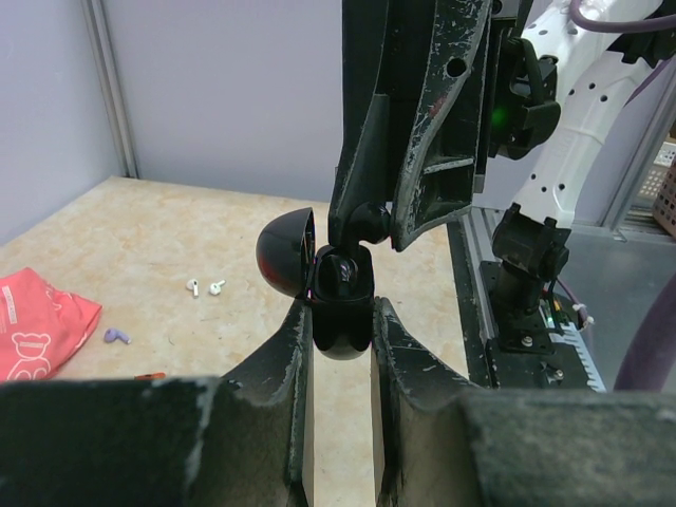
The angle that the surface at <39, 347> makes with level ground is 39°.
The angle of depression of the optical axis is 34°.
